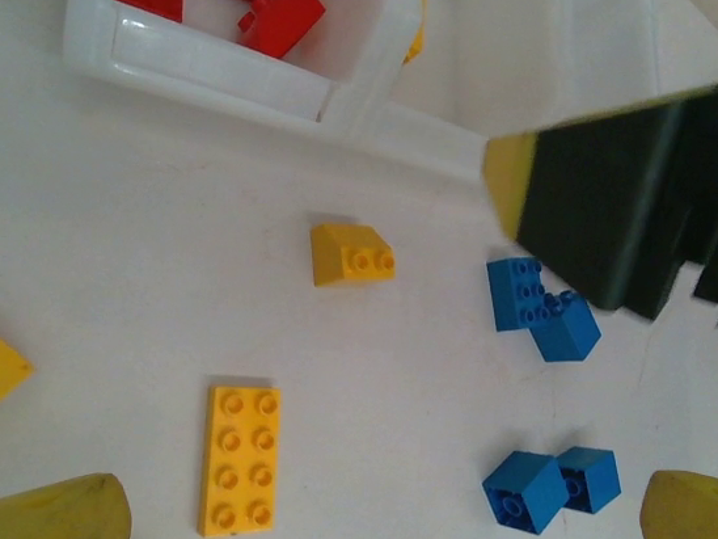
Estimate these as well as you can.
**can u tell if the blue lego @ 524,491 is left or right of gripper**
right

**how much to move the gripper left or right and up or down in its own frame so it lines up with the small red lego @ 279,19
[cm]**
left 4.8 centimetres, up 9.0 centimetres

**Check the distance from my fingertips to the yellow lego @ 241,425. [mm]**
149 millimetres

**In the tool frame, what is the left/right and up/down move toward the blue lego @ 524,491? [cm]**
right 8.6 centimetres, down 15.8 centimetres

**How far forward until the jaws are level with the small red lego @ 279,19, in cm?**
20.3 centimetres

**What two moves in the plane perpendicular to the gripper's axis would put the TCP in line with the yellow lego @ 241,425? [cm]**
left 6.2 centimetres, down 7.4 centimetres

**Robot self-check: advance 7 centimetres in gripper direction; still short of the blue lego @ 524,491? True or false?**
true

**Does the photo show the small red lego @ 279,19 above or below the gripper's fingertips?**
above

